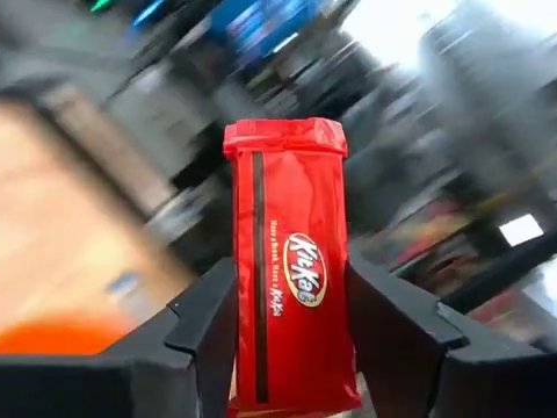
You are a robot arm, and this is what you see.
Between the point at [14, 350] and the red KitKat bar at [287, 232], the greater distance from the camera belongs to the point at [14, 350].
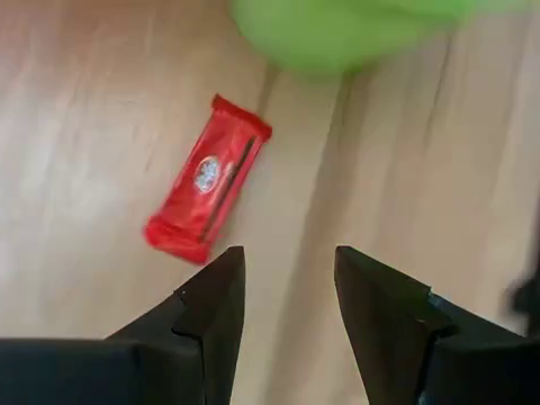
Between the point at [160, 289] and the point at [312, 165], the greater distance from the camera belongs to the point at [312, 165].
